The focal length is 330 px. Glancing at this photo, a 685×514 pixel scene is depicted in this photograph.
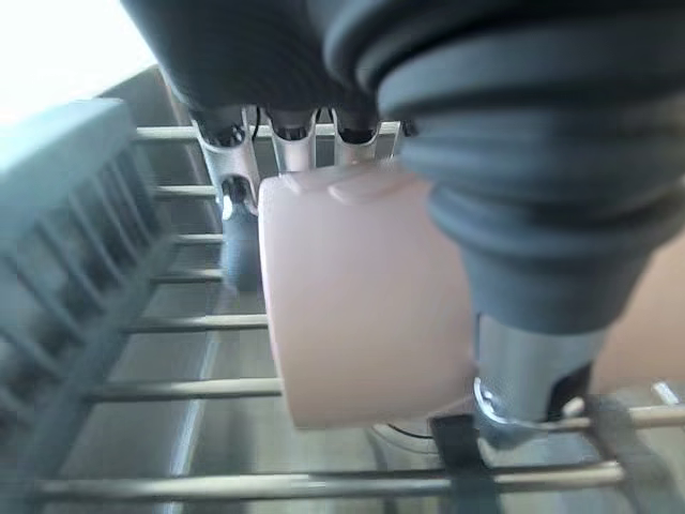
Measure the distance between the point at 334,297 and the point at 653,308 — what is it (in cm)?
7.6

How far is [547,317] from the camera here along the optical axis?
0.055m

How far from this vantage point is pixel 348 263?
0.253 feet

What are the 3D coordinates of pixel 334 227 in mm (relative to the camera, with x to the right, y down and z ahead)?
(-4, -12, 80)

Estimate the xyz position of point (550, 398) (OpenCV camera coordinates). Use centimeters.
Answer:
(4.0, 2.5, 6.7)

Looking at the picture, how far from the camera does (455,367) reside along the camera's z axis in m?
0.078

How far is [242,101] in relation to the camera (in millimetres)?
84

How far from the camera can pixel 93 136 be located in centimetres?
14.6

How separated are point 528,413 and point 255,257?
0.095 m

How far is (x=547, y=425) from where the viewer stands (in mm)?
74

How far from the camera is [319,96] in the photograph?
81 mm

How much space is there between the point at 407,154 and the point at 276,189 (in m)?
0.041

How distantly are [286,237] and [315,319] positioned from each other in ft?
0.070

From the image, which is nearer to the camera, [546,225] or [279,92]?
[546,225]

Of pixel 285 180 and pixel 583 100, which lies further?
pixel 285 180

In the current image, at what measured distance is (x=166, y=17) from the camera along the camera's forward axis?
6.0 cm

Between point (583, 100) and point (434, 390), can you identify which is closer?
point (583, 100)
